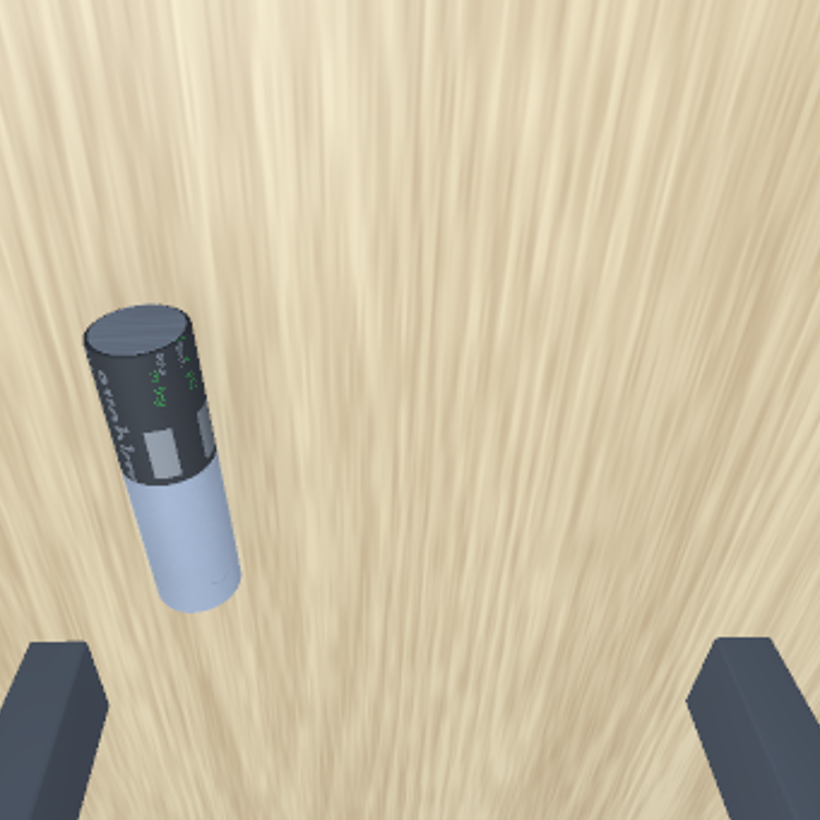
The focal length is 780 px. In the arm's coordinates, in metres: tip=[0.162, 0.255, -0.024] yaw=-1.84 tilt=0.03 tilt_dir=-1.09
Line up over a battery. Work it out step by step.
Battery: pixel (167, 450)
Spot straight below the gripper: (387, 502)
Error right in the picture ≈ -0.032 m
Error up in the picture ≈ 0.023 m
Picture right, in the arm's axes = (cos(yaw), sin(yaw)) = (cos(-1.84), sin(-1.84)) = (-0.266, -0.964)
Picture up, in the arm's axes = (-sin(yaw), cos(yaw)) = (0.964, -0.266)
Move = error right × picture right + error up × picture up = -0.032 × (-0.266, -0.964) + 0.023 × (0.964, -0.266) = (0.031, 0.025) m
New position = tip + move = (0.162, 0.255) + (0.031, 0.025) = (0.193, 0.280) m
Length of the move = √(0.031² + 0.025²) = 0.040 m
Lined up to begin with (within 0.02 m)? 0.040 ≥ 0.02, so no
